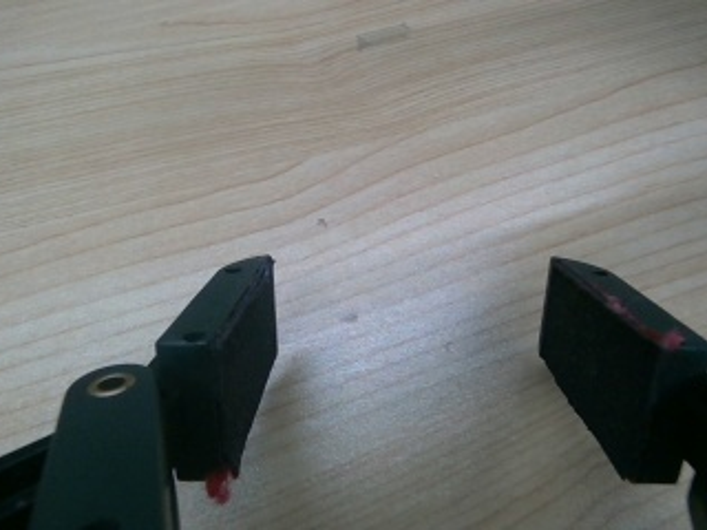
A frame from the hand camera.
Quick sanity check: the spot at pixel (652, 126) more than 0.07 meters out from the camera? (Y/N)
Y

